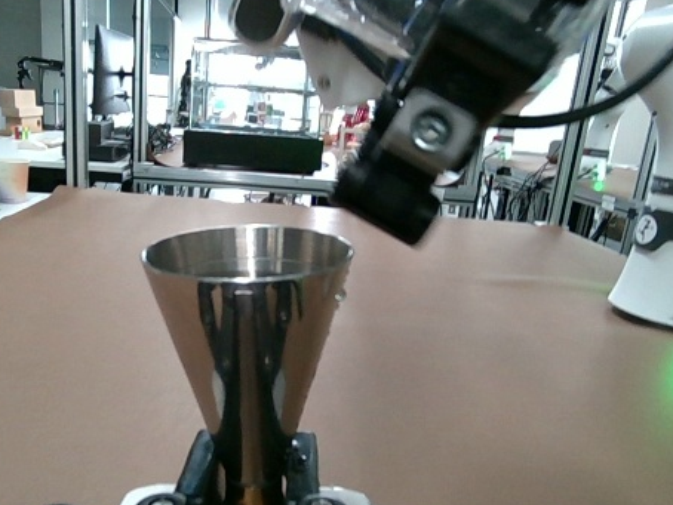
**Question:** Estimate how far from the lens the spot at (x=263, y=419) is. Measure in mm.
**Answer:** 130

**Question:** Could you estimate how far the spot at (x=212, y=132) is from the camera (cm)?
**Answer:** 192.8

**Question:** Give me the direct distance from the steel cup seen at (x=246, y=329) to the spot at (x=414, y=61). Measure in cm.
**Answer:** 10.1

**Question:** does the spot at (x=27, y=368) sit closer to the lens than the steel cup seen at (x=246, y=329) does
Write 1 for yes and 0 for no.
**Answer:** 0

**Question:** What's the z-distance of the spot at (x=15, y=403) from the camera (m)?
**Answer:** 0.417

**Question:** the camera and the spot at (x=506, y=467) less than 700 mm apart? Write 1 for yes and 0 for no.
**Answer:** 1

